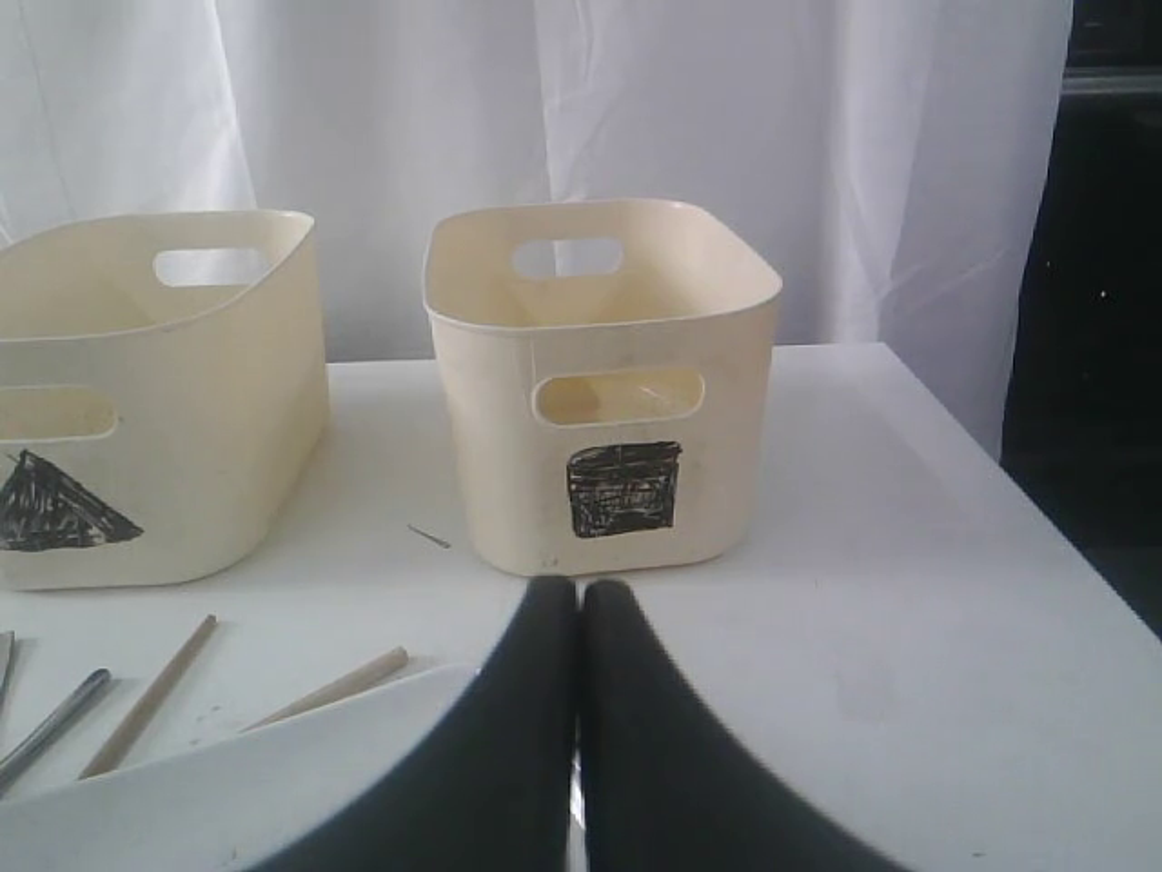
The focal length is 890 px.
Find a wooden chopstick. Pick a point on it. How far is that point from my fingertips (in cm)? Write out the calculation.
Where the fingertips would meet: pixel (574, 635), depth ≈ 12.0 cm
Wooden chopstick: pixel (131, 727), depth ≈ 37.9 cm
Ahead = object depth − fingertip depth = 37.9 − 12.0 = 25.9 cm
Right of the fingertips ≈ -18.7 cm
Down from the fingertips ≈ 10.6 cm
Total distance = √(ahead² + right² + down²) = √(25.9² + (-18.7)² + 10.6²) = 33.7 cm
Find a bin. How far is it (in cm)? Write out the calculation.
Position in the image: (663, 353)
Edge pixels: (447, 396), (766, 377)
Apparent span = √((766 − 447)² + (396 − 377)²) = 320 px
Physical span ≈ 14.7 cm
Depth = focal length × physical span ÷ apparent span = 890 × 14.7 ÷ 320 = 40.9 cm
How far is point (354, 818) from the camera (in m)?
0.064
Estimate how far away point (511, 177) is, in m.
0.738
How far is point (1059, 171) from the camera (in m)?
1.168
